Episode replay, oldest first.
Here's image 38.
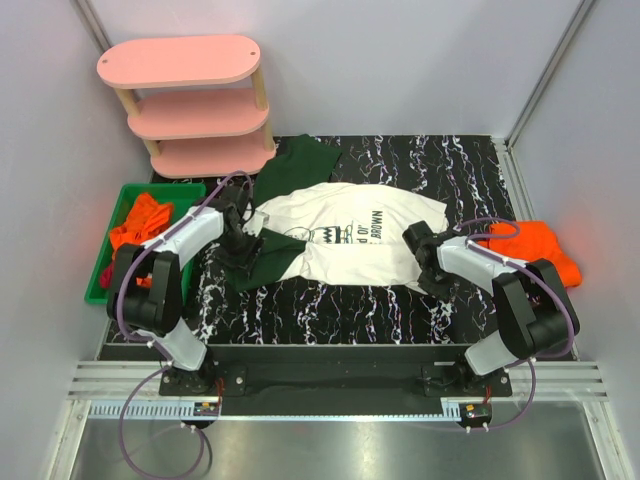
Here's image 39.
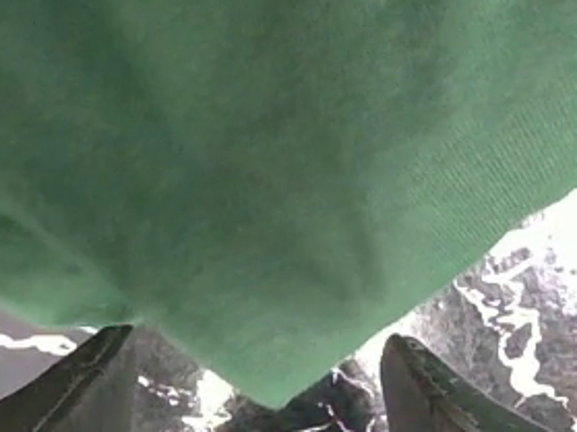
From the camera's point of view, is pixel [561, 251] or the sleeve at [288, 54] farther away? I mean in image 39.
It's pixel [561, 251].
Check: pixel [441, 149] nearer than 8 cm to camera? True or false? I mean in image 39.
false
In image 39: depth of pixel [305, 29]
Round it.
About 12 cm from the camera.
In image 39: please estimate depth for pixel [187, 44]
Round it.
Looks like 12 cm.
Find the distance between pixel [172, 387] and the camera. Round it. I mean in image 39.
It's 22 cm away.
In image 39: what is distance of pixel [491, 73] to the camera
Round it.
The camera is 12 cm from pixel [491, 73].
